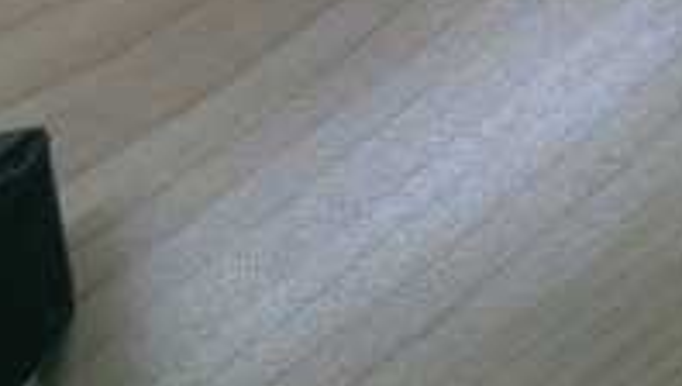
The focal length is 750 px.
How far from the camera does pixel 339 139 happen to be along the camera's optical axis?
0.105 meters

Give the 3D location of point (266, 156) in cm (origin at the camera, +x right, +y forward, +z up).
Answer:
(-1.0, 10.4, 0.5)

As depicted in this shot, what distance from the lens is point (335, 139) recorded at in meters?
0.105

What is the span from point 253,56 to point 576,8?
0.049 meters

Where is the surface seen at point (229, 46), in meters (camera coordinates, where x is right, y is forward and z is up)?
(-0.016, 0.111, 0.022)

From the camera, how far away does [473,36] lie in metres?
0.110

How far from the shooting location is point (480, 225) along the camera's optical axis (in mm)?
100

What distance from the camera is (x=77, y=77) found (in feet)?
0.362

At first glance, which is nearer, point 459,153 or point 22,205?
point 22,205

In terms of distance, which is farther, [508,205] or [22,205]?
[508,205]

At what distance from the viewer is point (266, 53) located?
11.0 centimetres

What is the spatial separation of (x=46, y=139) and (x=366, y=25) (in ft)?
0.163

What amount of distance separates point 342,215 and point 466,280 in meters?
0.019

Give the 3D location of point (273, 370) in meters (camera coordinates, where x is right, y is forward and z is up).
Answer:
(-0.008, 0.094, -0.022)

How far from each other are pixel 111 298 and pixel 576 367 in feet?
0.196

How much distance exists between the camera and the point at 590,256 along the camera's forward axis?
9.7 centimetres

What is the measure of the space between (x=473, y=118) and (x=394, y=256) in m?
0.023

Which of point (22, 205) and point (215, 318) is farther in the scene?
point (215, 318)

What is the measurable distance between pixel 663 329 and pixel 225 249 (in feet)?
0.189

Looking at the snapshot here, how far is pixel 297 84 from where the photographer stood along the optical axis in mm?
108

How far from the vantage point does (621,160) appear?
0.335 feet
